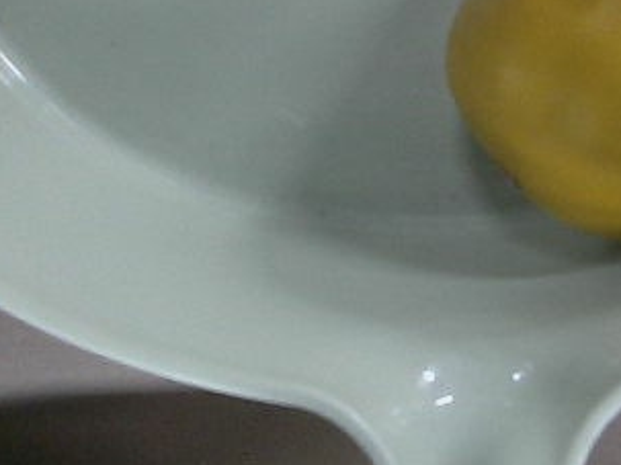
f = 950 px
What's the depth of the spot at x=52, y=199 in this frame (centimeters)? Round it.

17 centimeters.

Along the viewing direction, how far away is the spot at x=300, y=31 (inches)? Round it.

7 inches.

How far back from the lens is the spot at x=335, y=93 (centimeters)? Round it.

19 centimeters.

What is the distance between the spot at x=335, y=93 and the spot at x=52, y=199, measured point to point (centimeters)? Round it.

6 centimeters.

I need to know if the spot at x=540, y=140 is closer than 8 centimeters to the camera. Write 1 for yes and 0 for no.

0

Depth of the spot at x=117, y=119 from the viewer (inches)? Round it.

7 inches.

